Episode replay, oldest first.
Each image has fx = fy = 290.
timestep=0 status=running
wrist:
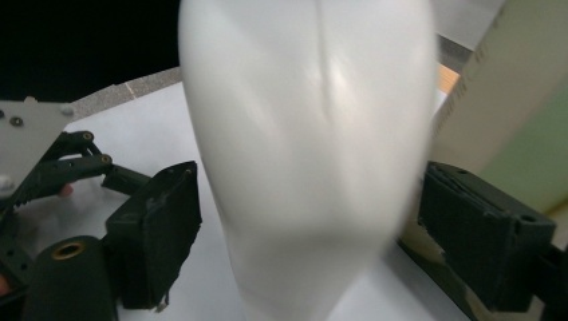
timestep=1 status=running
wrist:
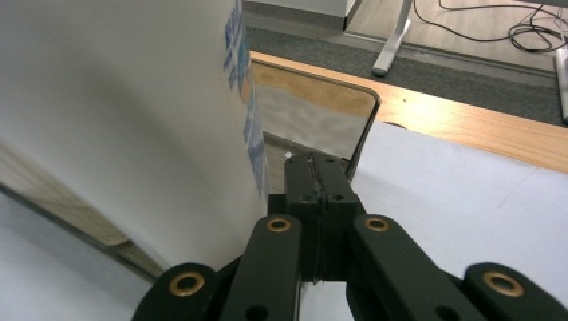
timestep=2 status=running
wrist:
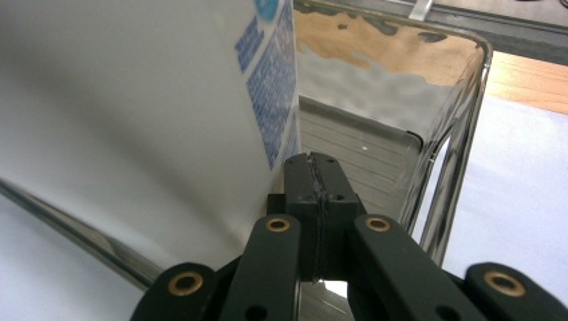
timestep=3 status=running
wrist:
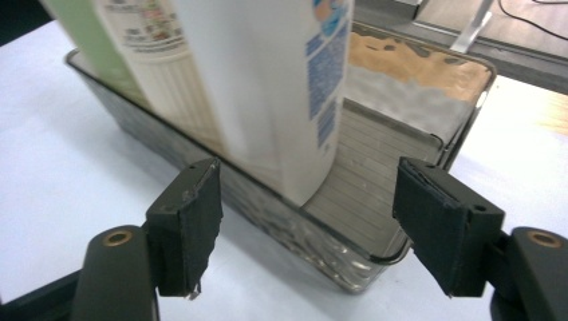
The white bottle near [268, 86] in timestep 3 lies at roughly 11 centimeters from the camera.
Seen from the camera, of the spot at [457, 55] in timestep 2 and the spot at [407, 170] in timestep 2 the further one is the spot at [407, 170] in timestep 2.
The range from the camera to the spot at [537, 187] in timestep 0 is 13 centimeters.
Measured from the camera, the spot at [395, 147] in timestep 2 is 19 centimeters away.
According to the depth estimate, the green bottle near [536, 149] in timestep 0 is 12 centimeters from the camera.
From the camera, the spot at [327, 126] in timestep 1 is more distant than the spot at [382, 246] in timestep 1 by 16 centimeters.
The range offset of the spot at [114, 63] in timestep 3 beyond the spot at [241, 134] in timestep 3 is 5 centimeters.
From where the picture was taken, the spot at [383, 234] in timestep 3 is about 20 centimeters away.
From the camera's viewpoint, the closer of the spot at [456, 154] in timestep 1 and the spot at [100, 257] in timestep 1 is the spot at [100, 257] in timestep 1.
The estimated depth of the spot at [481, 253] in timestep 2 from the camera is 15 centimeters.
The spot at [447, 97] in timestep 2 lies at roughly 16 centimeters from the camera.
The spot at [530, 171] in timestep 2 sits 18 centimeters from the camera.
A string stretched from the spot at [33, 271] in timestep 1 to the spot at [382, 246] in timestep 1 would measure 24 centimeters.
